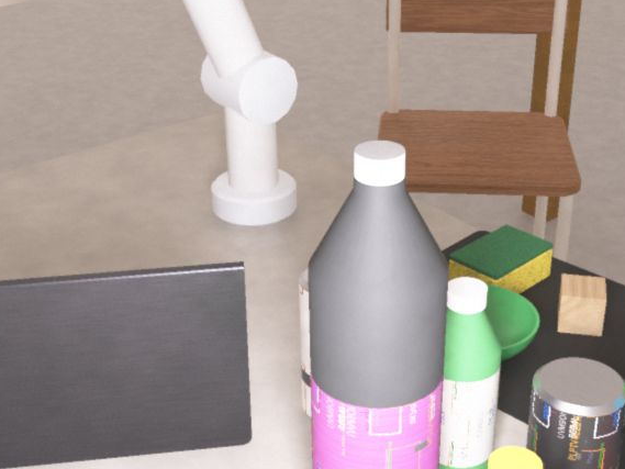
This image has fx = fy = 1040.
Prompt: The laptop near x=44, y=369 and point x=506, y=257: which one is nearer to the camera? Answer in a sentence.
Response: The closer one is the laptop near x=44, y=369.

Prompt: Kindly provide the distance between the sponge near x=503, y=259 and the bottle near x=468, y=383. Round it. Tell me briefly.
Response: About 30 centimetres apart.

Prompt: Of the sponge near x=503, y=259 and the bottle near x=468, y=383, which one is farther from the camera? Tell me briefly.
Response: Probably the sponge.

